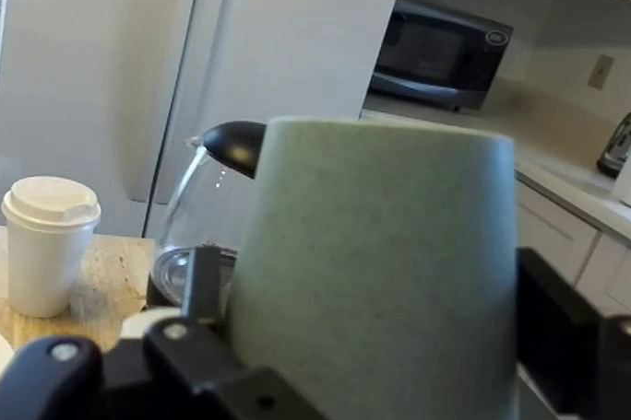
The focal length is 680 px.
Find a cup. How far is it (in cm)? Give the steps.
Pixel: (51, 206)
Edge pixels: (51, 177), (51, 316)
Apparent size = 316 - 177 = 139 px
True size ≈ 13.6 cm
Distance = focal length × true size / apparent size = 680 × 13.6 / 139 = 66.5 cm
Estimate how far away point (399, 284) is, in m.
0.13
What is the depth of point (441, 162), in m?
0.13
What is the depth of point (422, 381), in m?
0.13
